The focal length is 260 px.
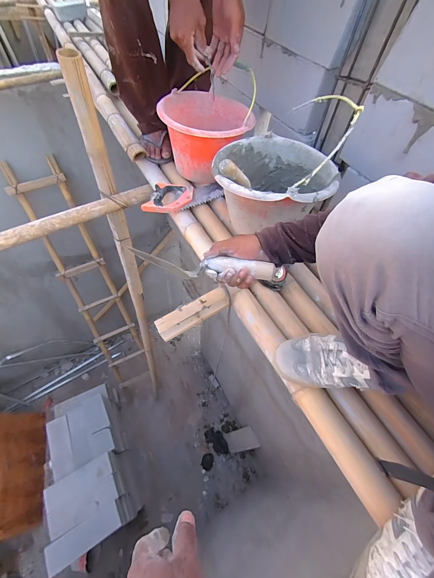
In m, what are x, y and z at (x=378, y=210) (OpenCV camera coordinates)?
(0.139, -0.068, 0.215)

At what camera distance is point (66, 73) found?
1.856 ft

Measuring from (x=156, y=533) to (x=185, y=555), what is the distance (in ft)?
0.280

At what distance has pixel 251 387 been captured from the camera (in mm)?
2420

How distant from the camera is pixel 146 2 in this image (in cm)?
63.1

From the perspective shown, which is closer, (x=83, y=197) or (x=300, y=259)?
(x=300, y=259)

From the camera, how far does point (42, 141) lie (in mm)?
1735

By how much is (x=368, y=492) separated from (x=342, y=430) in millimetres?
91

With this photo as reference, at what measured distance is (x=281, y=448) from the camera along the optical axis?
2.112 metres

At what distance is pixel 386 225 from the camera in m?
0.208

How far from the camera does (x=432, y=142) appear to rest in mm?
547

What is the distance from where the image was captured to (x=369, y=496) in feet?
1.497

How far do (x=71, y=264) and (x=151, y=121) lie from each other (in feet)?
6.825

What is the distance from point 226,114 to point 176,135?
241mm

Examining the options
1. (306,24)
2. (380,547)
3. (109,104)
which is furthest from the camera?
(109,104)

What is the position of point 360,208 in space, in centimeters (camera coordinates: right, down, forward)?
(13.0, -7.4, 22.7)

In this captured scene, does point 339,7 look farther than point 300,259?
Yes

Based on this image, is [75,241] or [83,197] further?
[75,241]

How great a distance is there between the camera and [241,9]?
0.557 m

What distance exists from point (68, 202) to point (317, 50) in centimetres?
191.2

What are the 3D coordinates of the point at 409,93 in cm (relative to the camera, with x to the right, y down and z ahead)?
(44.0, -45.0, 55.1)

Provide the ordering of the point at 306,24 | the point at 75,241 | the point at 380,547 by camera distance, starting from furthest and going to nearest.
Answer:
the point at 75,241, the point at 306,24, the point at 380,547

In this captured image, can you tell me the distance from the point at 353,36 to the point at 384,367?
2.675 ft
